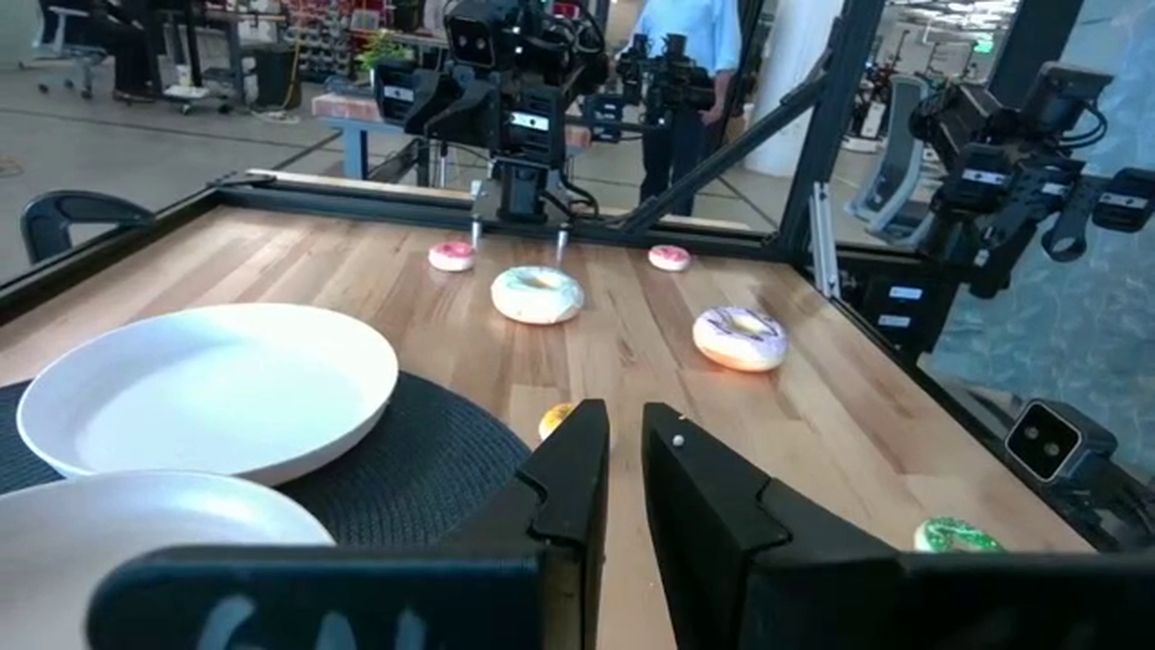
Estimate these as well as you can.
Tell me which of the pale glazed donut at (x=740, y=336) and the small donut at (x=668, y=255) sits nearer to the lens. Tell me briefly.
That's the pale glazed donut.

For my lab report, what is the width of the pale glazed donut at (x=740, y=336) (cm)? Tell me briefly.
Maybe 7.8 cm.

